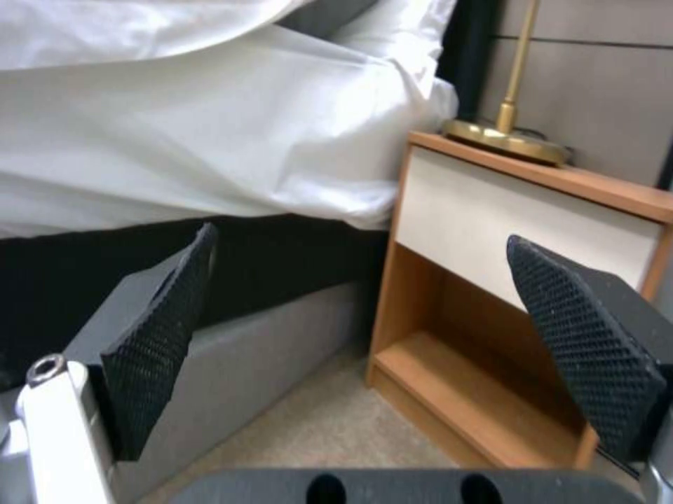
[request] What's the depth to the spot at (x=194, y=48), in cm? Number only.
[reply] 33.7
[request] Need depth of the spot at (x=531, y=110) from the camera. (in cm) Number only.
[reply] 73.4
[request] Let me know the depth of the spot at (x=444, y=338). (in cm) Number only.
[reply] 84.0
